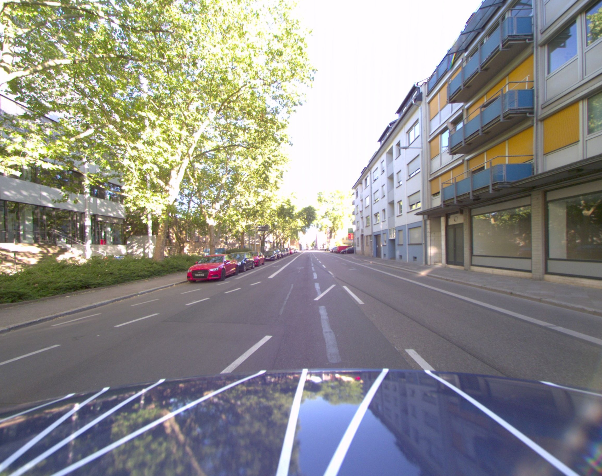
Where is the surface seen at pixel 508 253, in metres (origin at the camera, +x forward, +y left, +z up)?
(12.51, -11.16, -0.85)

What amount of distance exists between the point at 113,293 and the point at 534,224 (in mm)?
17018

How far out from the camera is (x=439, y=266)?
633 inches

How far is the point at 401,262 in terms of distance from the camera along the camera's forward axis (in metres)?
21.3

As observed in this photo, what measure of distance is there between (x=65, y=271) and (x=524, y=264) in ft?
61.7

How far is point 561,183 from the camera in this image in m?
8.02

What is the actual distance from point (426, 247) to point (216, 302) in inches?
604

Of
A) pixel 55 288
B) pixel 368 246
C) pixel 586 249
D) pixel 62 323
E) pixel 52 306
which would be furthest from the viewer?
pixel 368 246

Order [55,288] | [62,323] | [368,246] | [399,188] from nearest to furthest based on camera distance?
[62,323], [55,288], [399,188], [368,246]

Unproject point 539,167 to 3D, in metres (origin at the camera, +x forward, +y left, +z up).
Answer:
(8.83, -8.92, 2.60)

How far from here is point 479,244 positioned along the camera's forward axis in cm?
1258

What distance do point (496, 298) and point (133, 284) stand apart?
15263mm

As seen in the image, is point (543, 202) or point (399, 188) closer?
point (543, 202)

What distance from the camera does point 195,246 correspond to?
51.1 m

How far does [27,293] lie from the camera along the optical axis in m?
7.84

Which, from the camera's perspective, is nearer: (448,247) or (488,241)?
(488,241)

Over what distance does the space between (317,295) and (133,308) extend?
19.6 feet

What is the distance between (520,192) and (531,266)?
298 centimetres

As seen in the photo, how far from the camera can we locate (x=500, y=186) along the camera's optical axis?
9021 millimetres

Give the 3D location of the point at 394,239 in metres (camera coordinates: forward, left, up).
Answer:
(25.83, -10.29, -0.28)

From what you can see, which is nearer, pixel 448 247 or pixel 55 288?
pixel 55 288

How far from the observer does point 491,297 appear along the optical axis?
7.65 m

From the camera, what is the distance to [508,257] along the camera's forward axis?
12506mm
